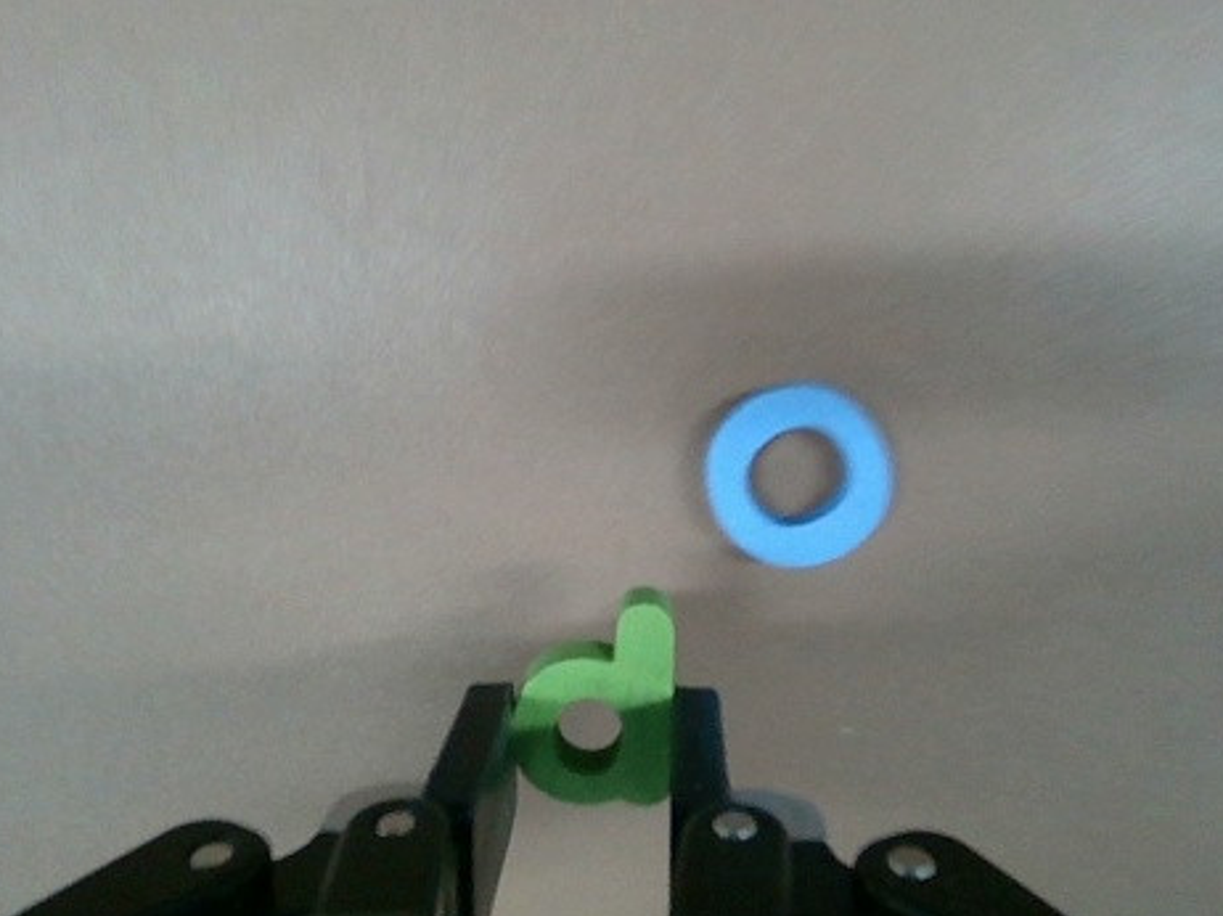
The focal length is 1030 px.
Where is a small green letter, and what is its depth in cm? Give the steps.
Location: (631, 676)
Endpoints: (523, 691), (671, 697)
Apparent span = sqrt((671 - 523)^2 + (697 - 691)^2) = 148 px
True span ≈ 2.3 cm
Distance = focal length * true span / apparent span = 1030 * 2.3 / 148 = 16.0 cm
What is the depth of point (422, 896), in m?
0.10
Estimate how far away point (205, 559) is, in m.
0.19
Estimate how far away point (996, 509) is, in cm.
18.8
